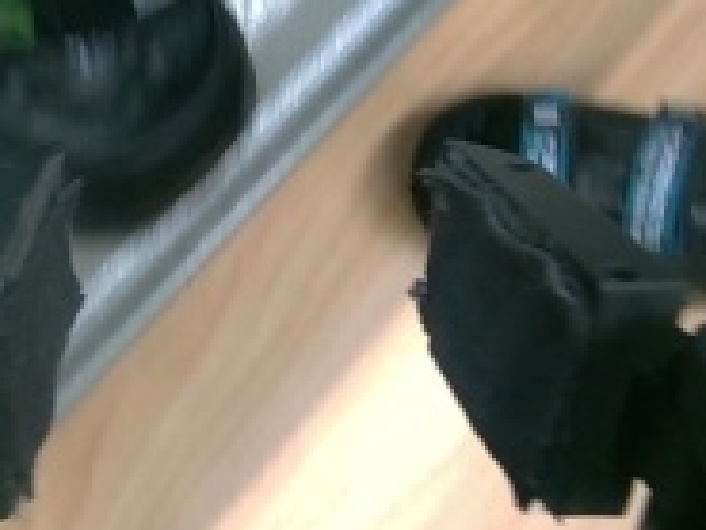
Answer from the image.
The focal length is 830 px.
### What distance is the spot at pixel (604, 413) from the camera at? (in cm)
8.7

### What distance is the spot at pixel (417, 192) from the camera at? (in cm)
41.7

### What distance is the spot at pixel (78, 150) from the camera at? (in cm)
16.3

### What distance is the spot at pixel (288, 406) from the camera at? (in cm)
38.6

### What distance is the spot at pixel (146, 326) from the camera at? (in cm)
37.4

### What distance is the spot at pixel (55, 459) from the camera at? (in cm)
35.5

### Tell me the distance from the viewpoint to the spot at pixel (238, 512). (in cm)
37.3

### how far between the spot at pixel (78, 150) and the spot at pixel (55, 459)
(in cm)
23.5

